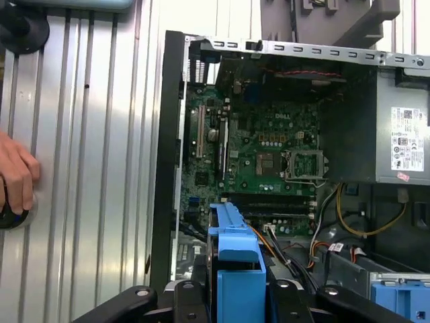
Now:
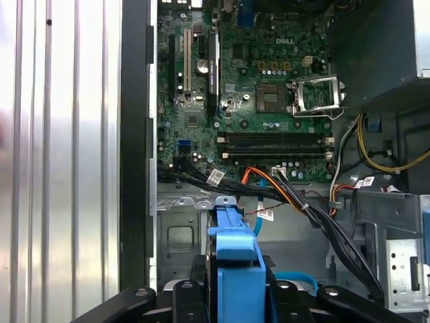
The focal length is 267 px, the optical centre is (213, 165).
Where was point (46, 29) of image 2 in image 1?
[84, 93]
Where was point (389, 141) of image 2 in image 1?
[364, 203]
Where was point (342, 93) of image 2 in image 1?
[326, 167]
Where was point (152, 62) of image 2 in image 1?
[178, 167]
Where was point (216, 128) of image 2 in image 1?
[220, 187]
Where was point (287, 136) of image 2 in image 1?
[278, 197]
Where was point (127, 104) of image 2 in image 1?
[159, 200]
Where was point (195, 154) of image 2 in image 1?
[202, 209]
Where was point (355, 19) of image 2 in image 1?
[339, 111]
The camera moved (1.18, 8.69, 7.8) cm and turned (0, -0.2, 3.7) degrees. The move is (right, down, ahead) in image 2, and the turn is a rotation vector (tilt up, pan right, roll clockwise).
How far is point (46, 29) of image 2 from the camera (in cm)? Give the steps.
Same point in image 1: (84, 93)
Lens distortion: small
Without the rotation = (84, 93) rotated by (0, 0.2, -3.7) degrees = (81, 102)
Parallax in y = 102 - 29 = 73 px
Pixels from centre = 102 - 165 = -63 px
Depth = (focal length * move down - pixels from centre * move ahead) / parallax = (267 * 8.69 - (-63) * 7.8) / 73 = (2320.23 - (-491.4)) / 73 = 2811.63 / 73 = 38.5 cm
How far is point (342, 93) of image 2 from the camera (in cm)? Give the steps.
Same point in image 1: (326, 167)
Lens distortion: small
Without the rotation = (326, 167) rotated by (0, 0.2, -3.7) degrees = (327, 160)
Parallax in y = 160 - 93 = 67 px
Pixels from centre = 160 - 165 = -5 px
Depth = (focal length * move down - pixels from centre * move ahead) / parallax = (267 * 8.69 - (-5) * 7.8) / 67 = (2320.23 - (-39)) / 67 = 2359.23 / 67 = 35.2 cm
